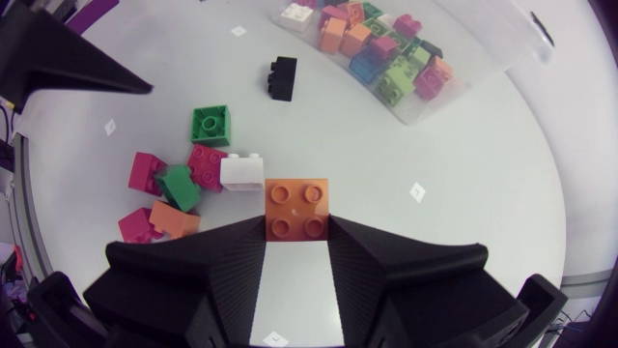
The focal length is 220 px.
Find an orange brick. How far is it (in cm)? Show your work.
Position in the image: (297, 208)
Endpoints: (296, 178), (296, 241)
Size in the image = 241 − 178 = 63 px
Physical size ≈ 3.0 cm
Depth = focal length × physical size ÷ size in the image = 220 × 3.0 ÷ 63 = 10.5 cm
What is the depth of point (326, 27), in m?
0.193
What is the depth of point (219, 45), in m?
0.227
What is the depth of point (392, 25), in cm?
13.6
